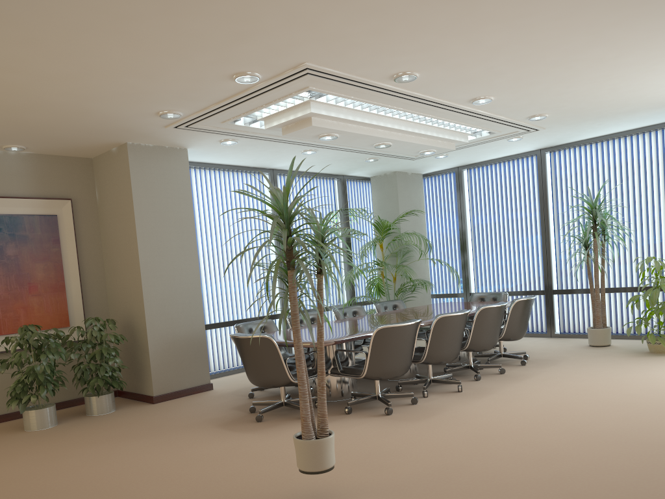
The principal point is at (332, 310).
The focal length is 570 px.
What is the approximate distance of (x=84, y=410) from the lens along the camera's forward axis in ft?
22.0

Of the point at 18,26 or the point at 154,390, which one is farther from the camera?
the point at 154,390

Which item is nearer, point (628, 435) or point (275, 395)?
point (628, 435)

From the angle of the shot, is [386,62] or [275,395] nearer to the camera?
[386,62]

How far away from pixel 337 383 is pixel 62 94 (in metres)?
3.71

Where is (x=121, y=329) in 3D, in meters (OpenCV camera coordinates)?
(-2.63, 0.24, 7.14)

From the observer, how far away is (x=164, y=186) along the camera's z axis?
6.88 m

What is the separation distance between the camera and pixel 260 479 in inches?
156

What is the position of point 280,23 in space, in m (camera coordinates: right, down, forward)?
(-0.34, -1.90, 3.79)

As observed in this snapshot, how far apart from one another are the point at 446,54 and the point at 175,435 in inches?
159

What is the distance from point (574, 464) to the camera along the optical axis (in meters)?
3.75

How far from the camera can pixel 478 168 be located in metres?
10.1

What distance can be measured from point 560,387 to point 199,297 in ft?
14.3

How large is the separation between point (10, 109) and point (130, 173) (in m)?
1.62

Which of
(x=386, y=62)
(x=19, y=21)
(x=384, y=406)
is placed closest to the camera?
(x=19, y=21)

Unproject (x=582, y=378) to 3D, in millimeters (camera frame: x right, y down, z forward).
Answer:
(2717, 738, 6216)

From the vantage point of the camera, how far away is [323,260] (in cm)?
346

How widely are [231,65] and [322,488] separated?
10.6 feet

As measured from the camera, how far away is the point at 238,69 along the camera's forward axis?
4565 millimetres

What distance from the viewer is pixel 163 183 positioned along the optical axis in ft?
22.5

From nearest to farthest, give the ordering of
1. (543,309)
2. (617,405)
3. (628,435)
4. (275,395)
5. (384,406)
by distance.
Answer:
(628,435)
(617,405)
(384,406)
(275,395)
(543,309)

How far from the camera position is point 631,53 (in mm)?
4959

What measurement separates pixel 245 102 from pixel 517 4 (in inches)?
102
